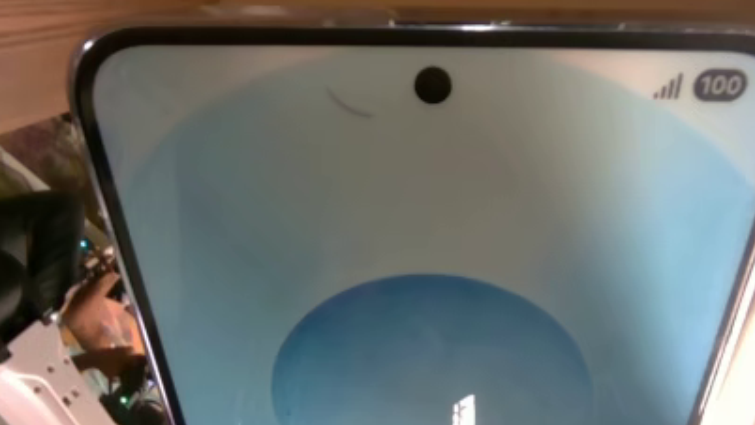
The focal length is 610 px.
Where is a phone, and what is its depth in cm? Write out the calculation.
Pixel: (440, 213)
Edge pixels: (141, 315), (740, 315)
Apparent size = 740 − 141 = 599 px
True size ≈ 7.2 cm
Distance from the camera = focal length × true size ÷ apparent size = 610 × 7.2 ÷ 599 = 7.3 cm
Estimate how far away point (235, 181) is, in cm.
6.6
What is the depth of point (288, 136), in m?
0.063
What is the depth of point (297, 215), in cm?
6.8
